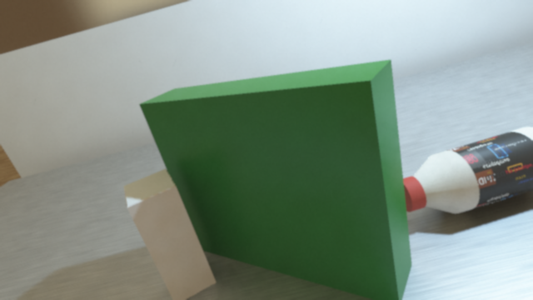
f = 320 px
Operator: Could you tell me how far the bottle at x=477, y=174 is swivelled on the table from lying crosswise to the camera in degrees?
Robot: 8 degrees
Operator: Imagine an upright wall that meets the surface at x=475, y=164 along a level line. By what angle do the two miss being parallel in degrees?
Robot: 53 degrees
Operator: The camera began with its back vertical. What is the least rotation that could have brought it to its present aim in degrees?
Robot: 23 degrees
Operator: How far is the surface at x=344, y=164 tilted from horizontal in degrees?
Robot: 90 degrees
